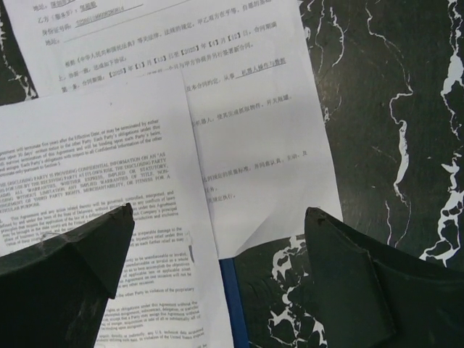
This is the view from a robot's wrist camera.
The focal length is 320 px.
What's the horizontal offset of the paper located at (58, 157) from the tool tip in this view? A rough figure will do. left 0.13 meters
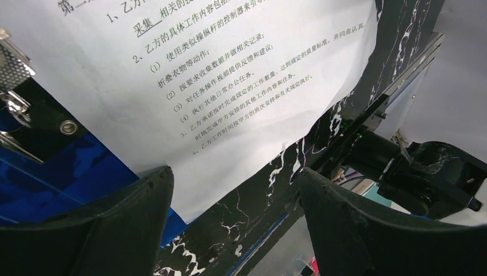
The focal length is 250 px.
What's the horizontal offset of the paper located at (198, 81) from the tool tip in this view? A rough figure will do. left 0.02 meters
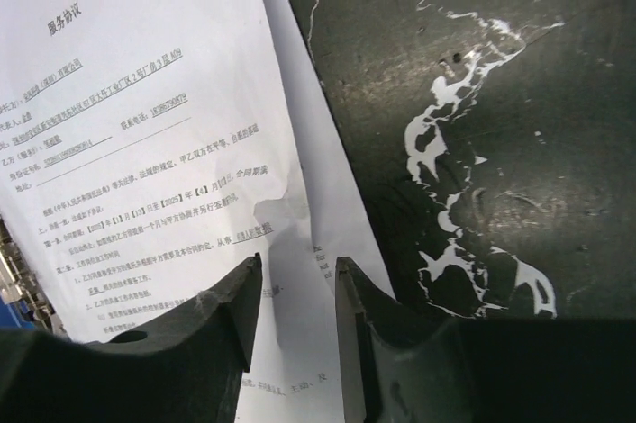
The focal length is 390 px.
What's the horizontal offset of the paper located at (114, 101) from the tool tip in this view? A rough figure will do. left 0.09 meters
